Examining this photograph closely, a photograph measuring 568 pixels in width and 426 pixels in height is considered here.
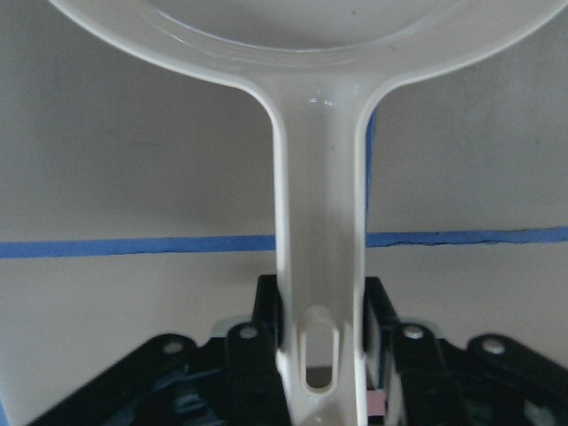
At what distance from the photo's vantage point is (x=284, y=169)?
0.14 metres

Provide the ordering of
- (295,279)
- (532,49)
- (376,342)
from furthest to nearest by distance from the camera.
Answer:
(532,49) > (295,279) > (376,342)

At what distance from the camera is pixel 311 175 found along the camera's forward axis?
14.4cm

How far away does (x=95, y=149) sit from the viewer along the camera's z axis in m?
0.21

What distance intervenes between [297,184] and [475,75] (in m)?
0.13

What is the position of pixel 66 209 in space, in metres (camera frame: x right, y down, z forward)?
(-0.117, -0.002, 0.217)

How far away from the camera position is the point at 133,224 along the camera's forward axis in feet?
0.73

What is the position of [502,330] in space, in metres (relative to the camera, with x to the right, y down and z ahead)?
(0.134, 0.074, 0.255)

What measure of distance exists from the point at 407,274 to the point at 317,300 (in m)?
0.11

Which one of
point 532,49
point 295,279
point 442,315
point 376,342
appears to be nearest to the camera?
point 376,342

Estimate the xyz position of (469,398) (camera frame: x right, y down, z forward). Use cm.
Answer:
(4.6, 4.8, 10.4)

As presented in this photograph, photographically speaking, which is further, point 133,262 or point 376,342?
point 133,262

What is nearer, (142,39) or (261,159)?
(142,39)

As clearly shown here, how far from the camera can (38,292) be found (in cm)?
22.9

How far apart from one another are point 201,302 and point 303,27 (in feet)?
0.51

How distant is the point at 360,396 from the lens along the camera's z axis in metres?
0.15

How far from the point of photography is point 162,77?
7.94 inches

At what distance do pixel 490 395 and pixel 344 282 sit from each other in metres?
0.06

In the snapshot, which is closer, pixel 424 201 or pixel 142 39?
pixel 142 39

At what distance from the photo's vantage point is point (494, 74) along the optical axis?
0.695 feet

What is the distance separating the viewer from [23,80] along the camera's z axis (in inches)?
7.77

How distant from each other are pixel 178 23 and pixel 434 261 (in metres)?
0.18

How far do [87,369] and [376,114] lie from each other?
22.2cm
